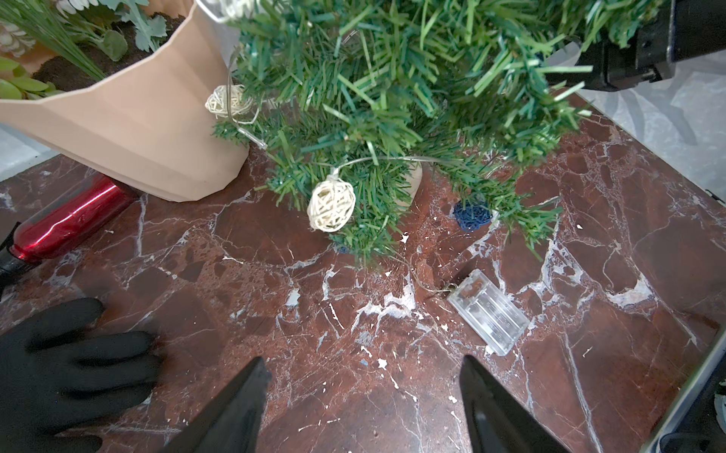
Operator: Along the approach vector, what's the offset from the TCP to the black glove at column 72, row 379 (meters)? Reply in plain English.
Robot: Measured along the approach axis, the fingertips are short of the black glove at column 72, row 379 by 0.095 m.
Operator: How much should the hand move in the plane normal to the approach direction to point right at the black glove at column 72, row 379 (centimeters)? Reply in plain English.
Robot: The sideways and vertical offset from the gripper's axis to the black glove at column 72, row 379 is 28.2 cm to the left and 14.9 cm down.
